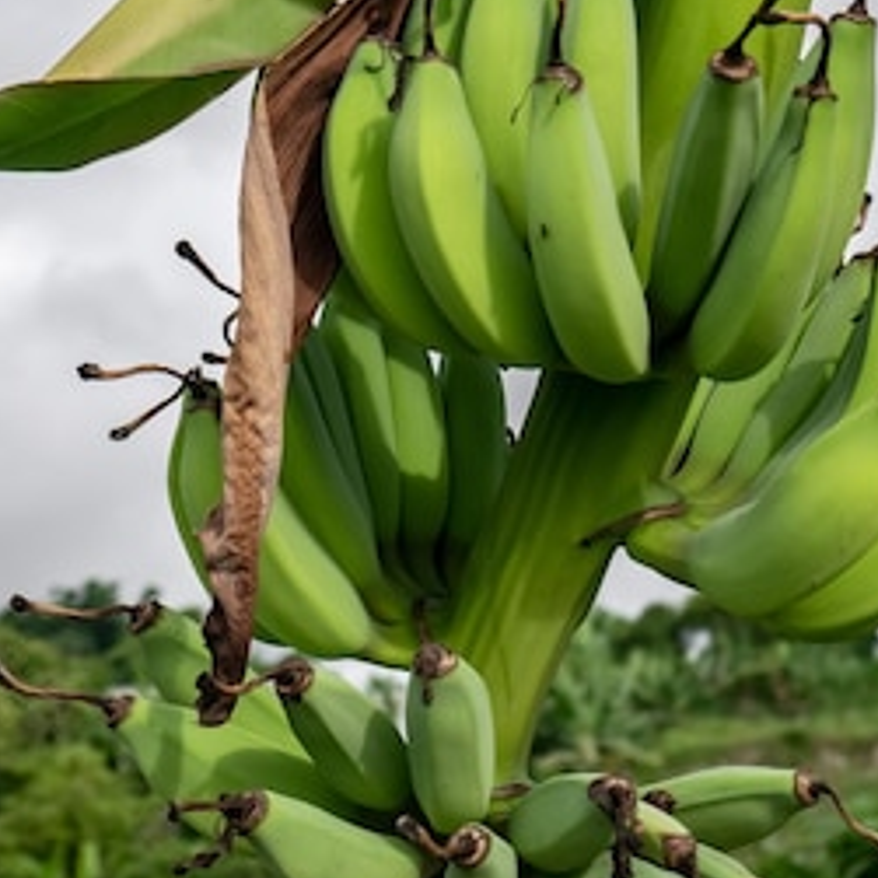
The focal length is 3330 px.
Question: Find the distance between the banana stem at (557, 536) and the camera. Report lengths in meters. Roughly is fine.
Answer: 1.26 m

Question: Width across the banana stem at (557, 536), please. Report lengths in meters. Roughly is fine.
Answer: 0.05 m

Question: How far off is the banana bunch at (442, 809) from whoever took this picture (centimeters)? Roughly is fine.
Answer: 122 cm

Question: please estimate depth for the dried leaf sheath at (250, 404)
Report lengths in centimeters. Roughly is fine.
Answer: 115 cm

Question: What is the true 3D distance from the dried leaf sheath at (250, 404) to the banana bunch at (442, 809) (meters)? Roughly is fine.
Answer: 0.17 m

